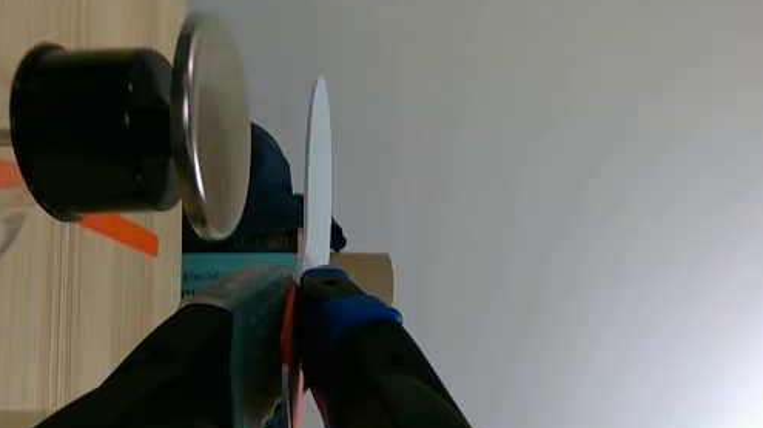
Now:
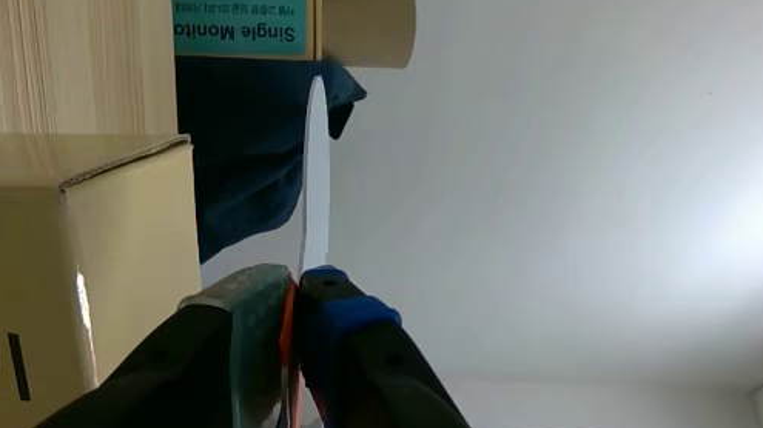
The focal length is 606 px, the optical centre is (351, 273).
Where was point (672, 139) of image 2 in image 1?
[646, 361]
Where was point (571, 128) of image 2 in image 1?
[548, 356]
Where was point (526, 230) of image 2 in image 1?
out of view
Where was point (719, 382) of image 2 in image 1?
out of view
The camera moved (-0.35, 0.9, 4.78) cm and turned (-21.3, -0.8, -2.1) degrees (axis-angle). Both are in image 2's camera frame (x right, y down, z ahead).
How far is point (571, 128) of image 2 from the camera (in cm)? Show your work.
In image 1: (548, 356)
Lens distortion: small
Without the rotation = (548, 356) rotated by (21.3, 0.8, 2.1) degrees = (562, 135)
Shift in x = 562 - 571 = -9 px, too small to triangulate
Depth by eye ≈ 133.4 cm
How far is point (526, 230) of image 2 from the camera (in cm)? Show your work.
In image 1: out of view, so can't triangulate
Depth by eye ≈ 167.6 cm
